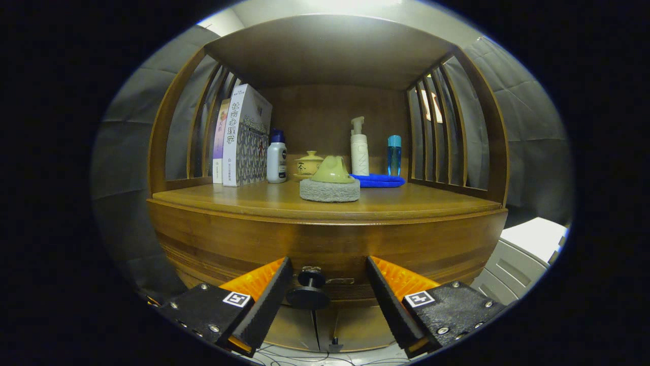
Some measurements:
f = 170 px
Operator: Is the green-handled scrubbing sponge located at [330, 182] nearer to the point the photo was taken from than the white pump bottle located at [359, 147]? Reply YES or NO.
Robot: YES.
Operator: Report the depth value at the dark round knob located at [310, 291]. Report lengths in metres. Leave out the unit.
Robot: 0.105
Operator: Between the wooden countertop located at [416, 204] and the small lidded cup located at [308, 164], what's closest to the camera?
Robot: wooden countertop
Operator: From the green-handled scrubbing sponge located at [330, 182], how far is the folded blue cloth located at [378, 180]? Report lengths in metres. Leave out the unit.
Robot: 0.171
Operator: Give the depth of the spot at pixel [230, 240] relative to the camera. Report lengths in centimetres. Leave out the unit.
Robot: 14.5
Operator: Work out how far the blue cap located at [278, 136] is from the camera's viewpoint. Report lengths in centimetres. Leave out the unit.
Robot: 34.5
